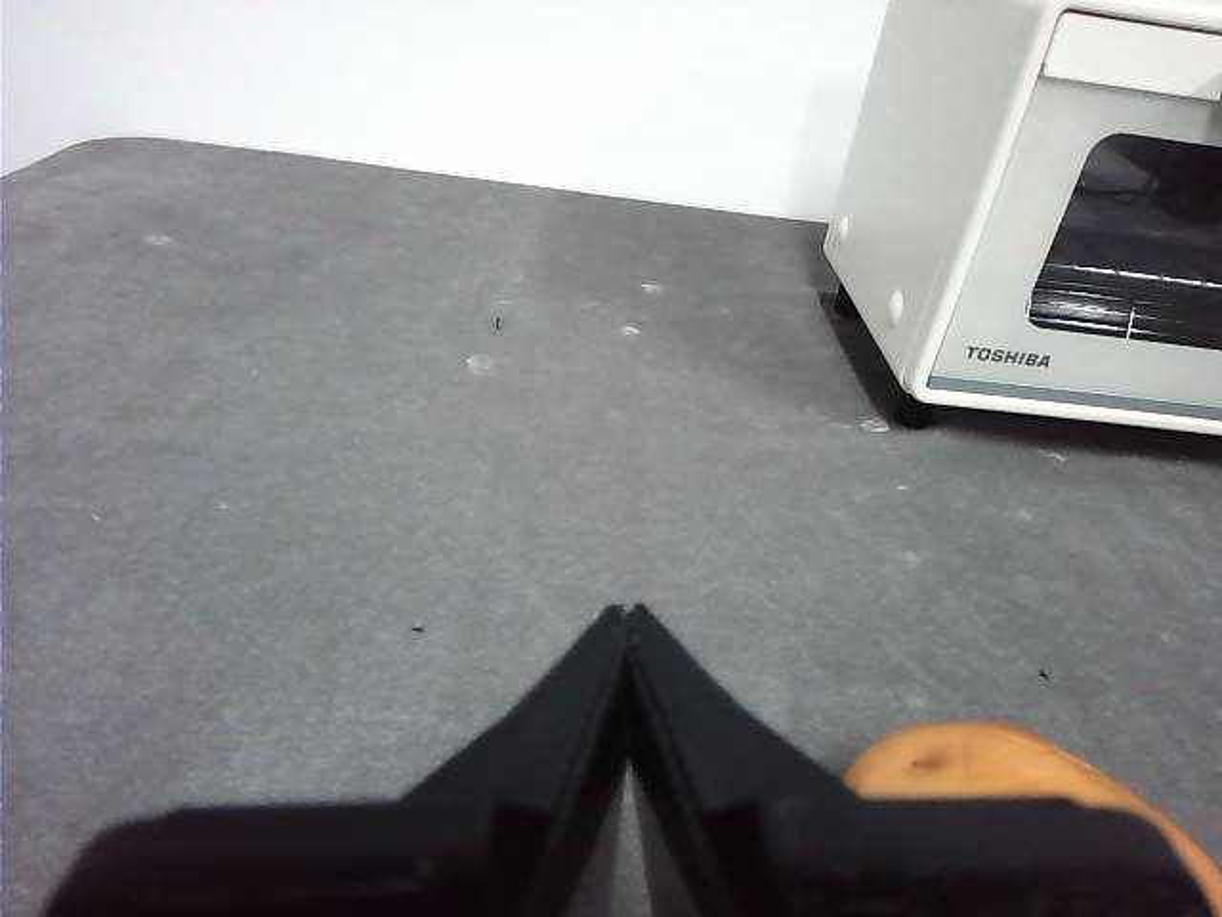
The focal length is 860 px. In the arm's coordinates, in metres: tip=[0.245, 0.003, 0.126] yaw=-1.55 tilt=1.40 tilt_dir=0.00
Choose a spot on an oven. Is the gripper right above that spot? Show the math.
Oven: pixel (993, 213)
Going straight down, the gripper lands: below the picture
Error right in the picture: about 0.154 m
Error up in the picture: about 0.280 m
Picture right, in the arm's axes = (cos(yaw), sin(yaw)) = (cos(-1.55), sin(-1.55)) = (0.021, -1.000)
Picture up, in the arm's axes = (-sin(yaw), cos(yaw)) = (1.000, 0.021)
Move = error right * picture right + error up * picture up = 0.154 * (0.021, -1.000) + 0.280 * (1.000, 0.021) = (0.283, -0.148) m
New position = tip + move = (0.245, 0.003) + (0.283, -0.148) = (0.528, -0.145) m
Distance to move = sqrt(0.283^2 + (-0.148)^2) = 0.319 m
Lined up (within 0.02 m)? 0.319 >= 0.02, so no
